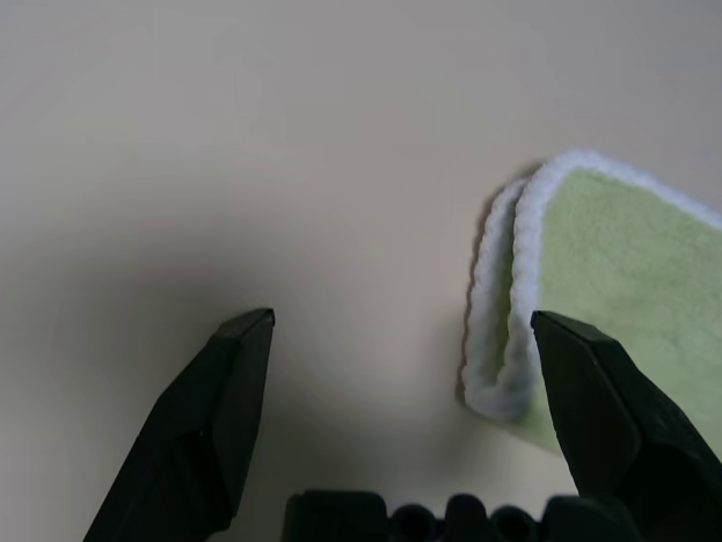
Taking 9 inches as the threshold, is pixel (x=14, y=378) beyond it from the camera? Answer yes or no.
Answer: no
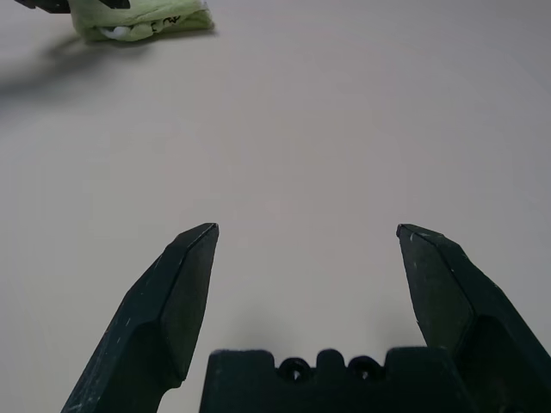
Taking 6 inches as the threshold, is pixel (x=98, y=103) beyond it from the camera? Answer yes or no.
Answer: yes
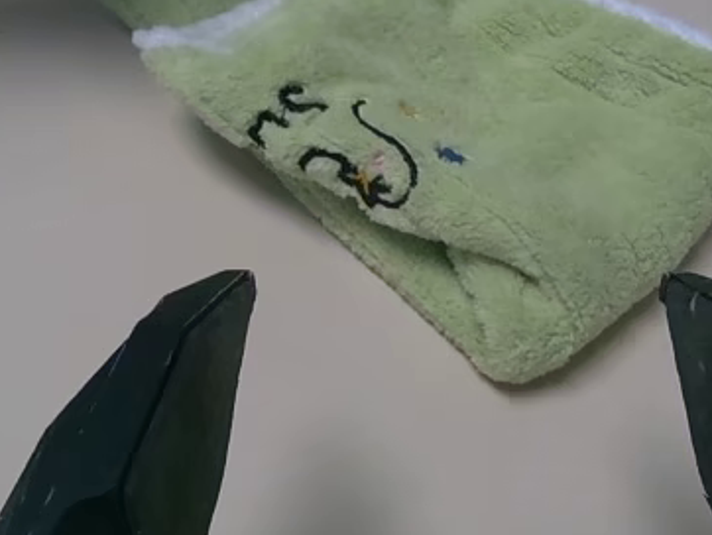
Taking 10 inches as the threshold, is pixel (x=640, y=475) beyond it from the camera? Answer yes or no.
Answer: no
